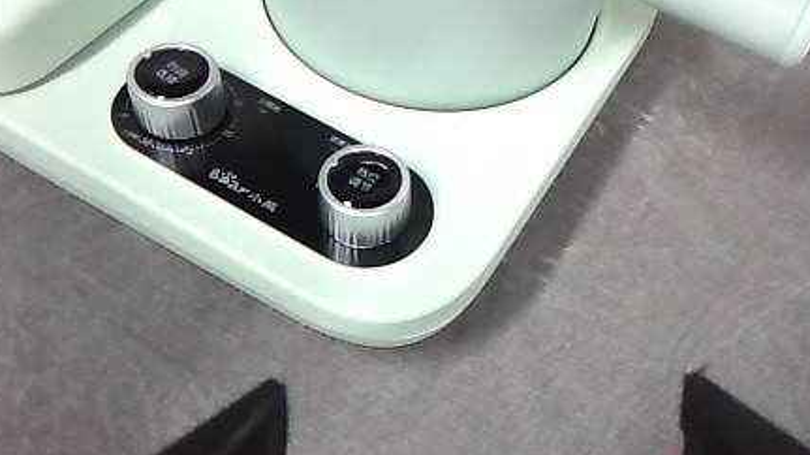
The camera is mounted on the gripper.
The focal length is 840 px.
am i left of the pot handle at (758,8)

Yes

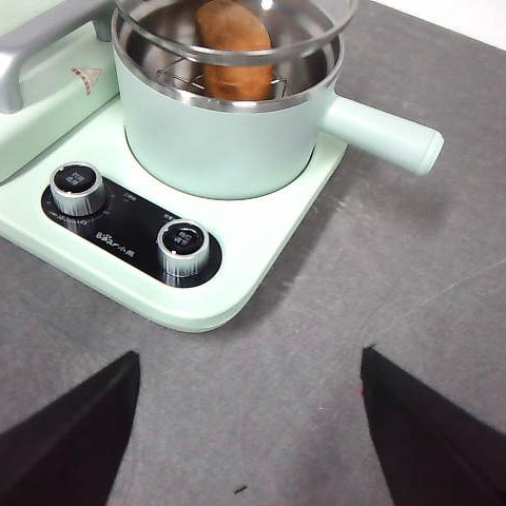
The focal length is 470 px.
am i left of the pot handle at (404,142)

Yes

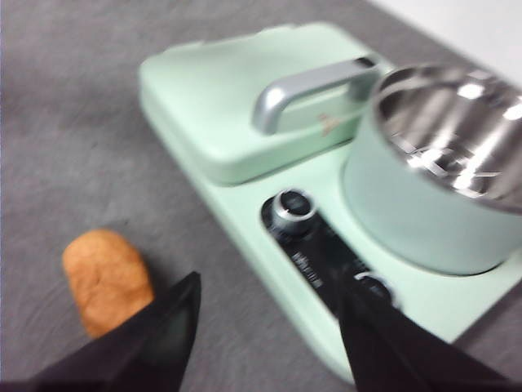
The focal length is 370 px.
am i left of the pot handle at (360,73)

Yes

